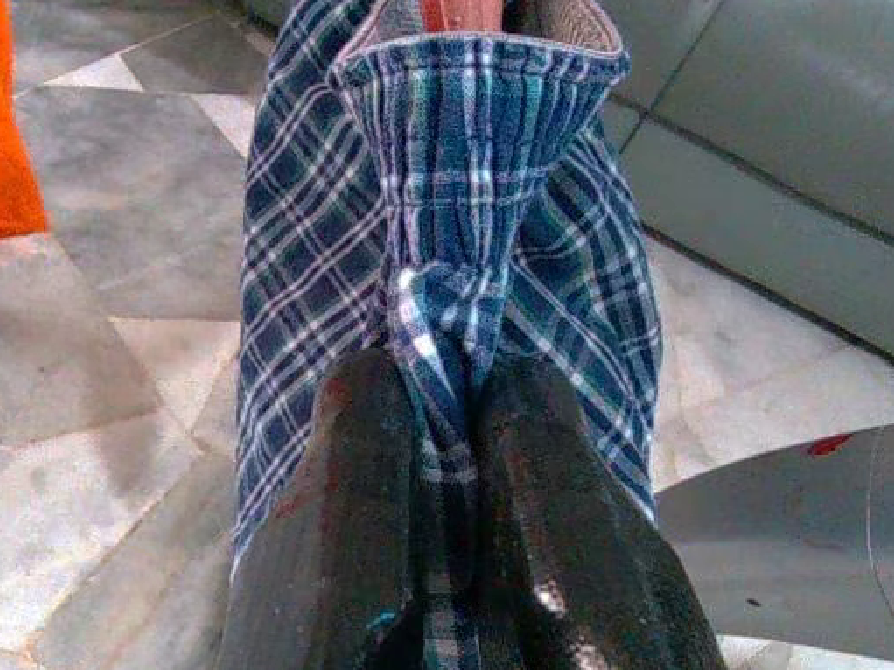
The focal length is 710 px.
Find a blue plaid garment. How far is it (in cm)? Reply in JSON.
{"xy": [443, 217], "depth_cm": 8.7}
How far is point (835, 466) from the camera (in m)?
0.322
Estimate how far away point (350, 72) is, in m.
0.088
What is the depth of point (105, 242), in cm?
95.2
